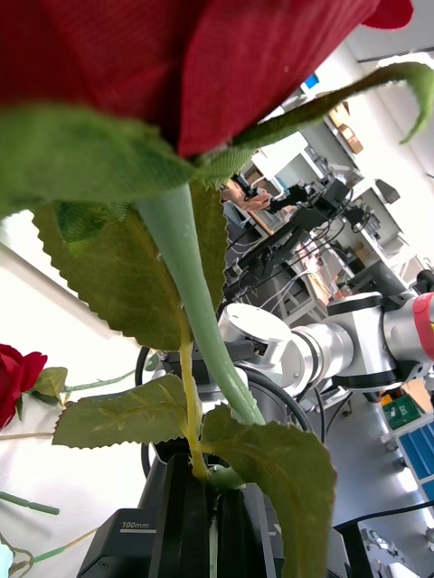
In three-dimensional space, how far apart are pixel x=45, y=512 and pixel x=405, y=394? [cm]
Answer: Approximately 492.8 cm.
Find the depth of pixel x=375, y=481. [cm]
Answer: Approximately 325.1 cm.
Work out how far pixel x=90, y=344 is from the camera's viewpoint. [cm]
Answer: Approximately 57.1 cm.
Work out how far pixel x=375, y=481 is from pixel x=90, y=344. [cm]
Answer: Approximately 359.5 cm.
